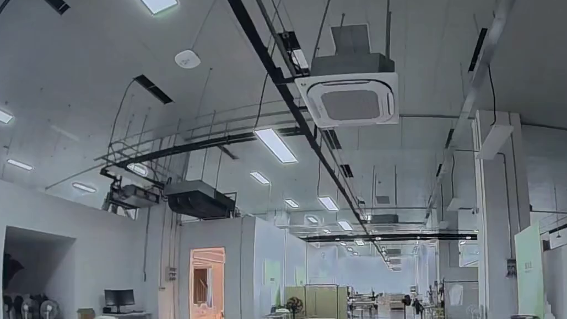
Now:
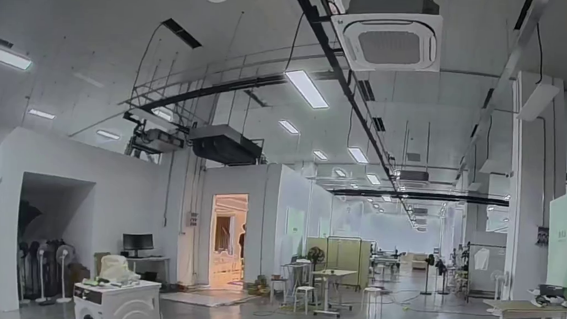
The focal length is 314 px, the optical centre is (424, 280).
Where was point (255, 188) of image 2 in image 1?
[231, 241]
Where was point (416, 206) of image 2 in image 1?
[389, 247]
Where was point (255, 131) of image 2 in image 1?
[228, 185]
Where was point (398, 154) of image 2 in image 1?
[368, 198]
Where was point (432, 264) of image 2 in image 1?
[409, 304]
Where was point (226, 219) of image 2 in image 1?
[203, 271]
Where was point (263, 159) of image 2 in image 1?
[237, 212]
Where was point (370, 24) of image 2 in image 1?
[331, 85]
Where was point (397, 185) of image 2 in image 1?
[369, 228]
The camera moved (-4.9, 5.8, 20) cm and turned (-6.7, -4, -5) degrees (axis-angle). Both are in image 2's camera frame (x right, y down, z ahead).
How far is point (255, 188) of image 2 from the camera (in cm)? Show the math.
In image 1: (231, 241)
Lens distortion: too large to triangulate
Estimated depth ~ 617.9 cm
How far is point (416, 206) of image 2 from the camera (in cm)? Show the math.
In image 1: (389, 247)
Lens distortion: small
With the camera's turn undone = (389, 247) rotated by (6.7, 4, 5) degrees = (415, 208)
Disparity in y = 208 - 206 = 2 px, too small to triangulate
Estimated depth ~ 708.8 cm
